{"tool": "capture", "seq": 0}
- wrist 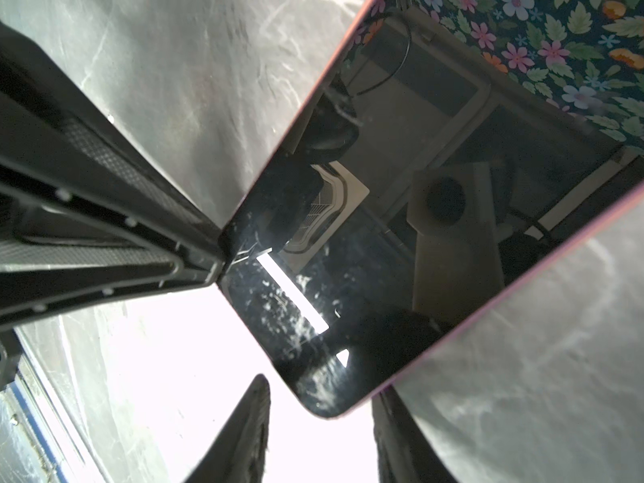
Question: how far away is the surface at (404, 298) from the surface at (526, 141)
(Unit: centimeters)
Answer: 5.3 cm

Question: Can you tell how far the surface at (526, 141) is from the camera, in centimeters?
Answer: 7.3 cm

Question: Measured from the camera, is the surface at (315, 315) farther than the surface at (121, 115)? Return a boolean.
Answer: false

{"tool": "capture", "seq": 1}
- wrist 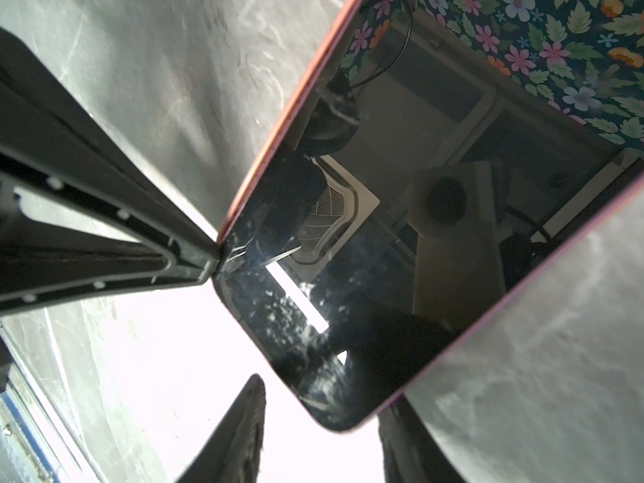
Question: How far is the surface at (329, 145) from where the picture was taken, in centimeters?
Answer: 9.2 cm

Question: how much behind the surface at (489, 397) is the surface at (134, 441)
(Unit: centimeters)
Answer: 8.8 cm

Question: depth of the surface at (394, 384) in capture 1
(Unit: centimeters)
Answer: 9.1 cm

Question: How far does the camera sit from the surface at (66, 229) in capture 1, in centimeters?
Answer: 8.2 cm

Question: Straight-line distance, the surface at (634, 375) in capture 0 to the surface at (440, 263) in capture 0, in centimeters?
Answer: 5.1 cm

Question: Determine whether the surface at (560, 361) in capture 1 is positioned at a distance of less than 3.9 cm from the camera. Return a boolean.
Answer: false

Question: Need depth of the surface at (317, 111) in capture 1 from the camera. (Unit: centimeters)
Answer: 9.1 cm

